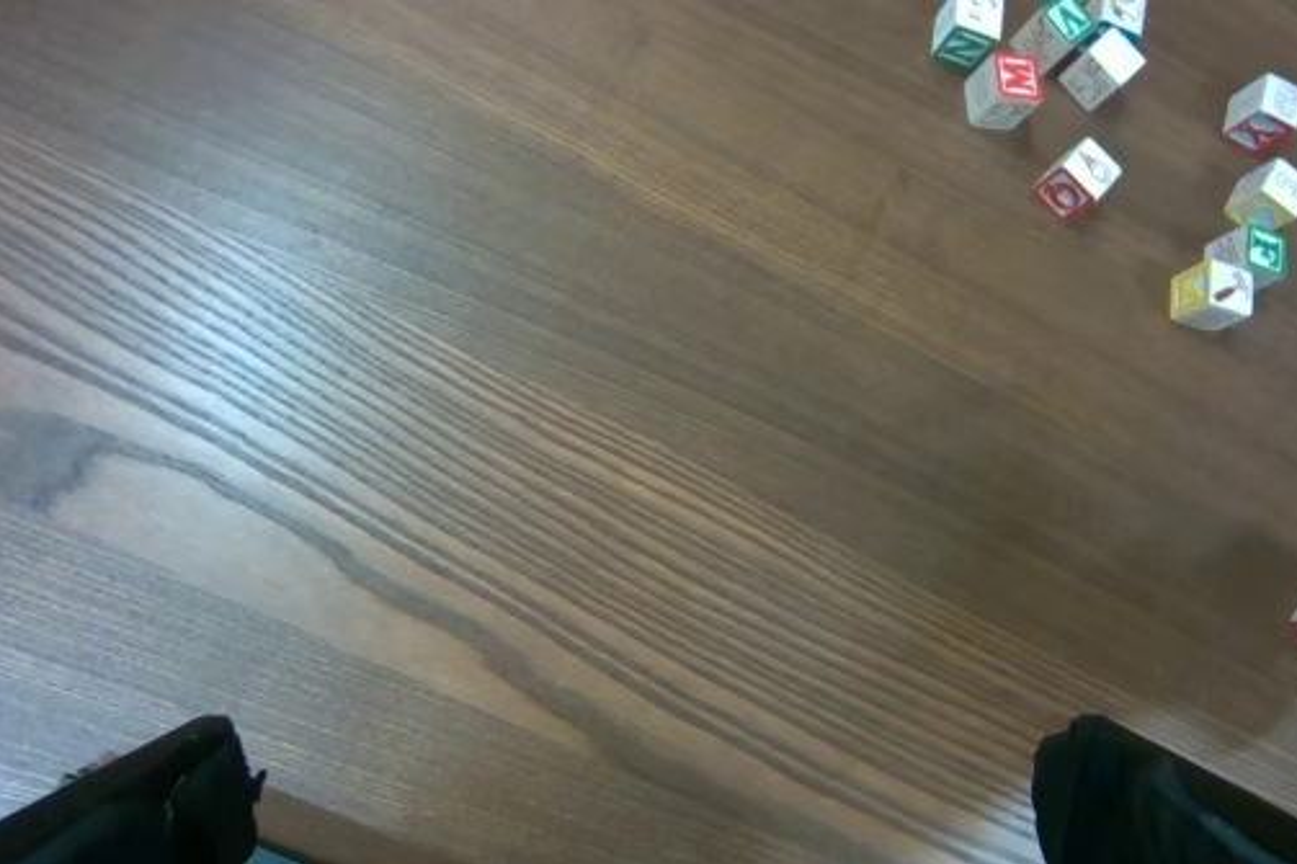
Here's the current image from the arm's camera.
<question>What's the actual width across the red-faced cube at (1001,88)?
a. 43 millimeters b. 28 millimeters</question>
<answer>a</answer>
